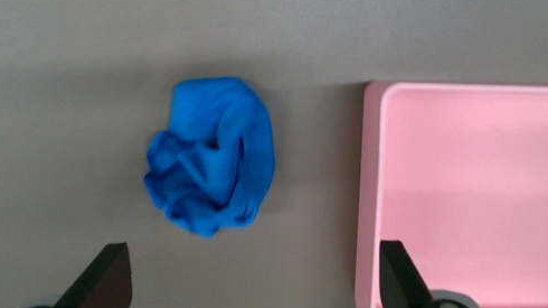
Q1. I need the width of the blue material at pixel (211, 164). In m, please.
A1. 0.11 meters.

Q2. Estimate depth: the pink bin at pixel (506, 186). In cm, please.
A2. 41 centimeters.

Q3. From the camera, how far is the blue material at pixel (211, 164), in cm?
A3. 36 centimeters.

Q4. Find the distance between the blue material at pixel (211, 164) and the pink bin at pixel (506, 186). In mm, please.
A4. 276 millimeters.

